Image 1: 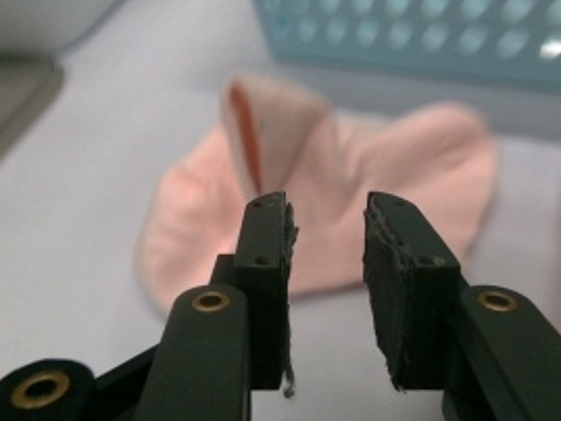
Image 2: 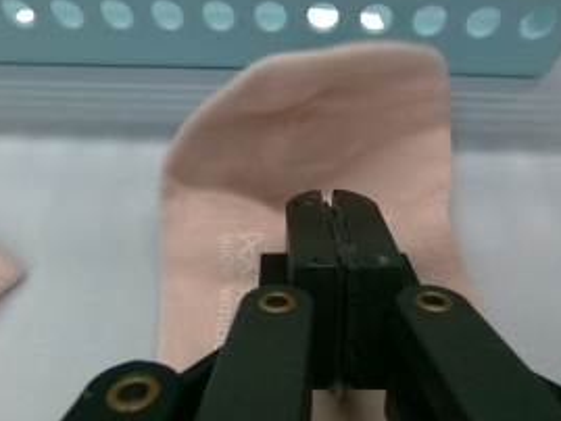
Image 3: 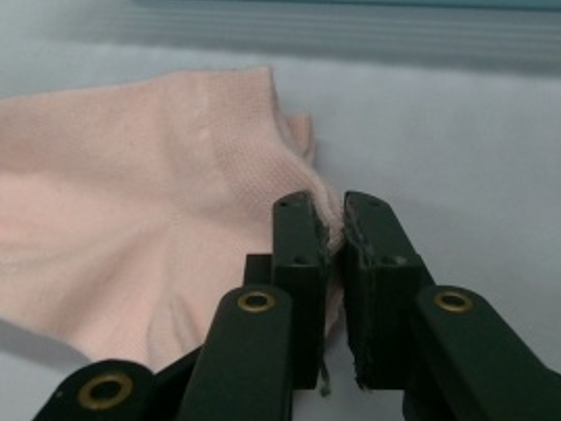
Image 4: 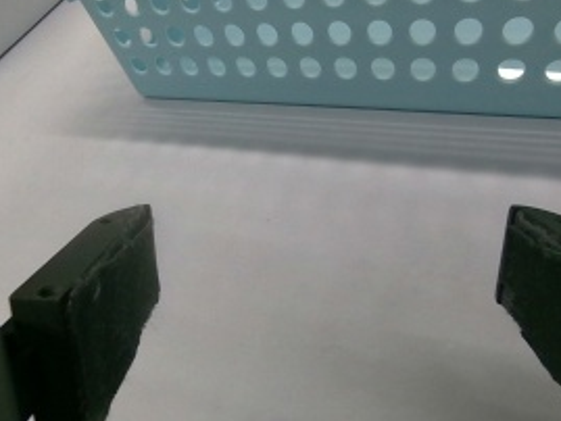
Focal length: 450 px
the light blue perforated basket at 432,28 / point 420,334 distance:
10 cm
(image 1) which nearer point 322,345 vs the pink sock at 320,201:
point 322,345
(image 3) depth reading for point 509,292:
11 cm
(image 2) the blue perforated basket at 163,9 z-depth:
13 cm
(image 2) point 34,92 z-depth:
15 cm
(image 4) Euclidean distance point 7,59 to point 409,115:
29 cm
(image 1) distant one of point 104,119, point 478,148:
point 104,119
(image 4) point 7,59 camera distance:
32 cm
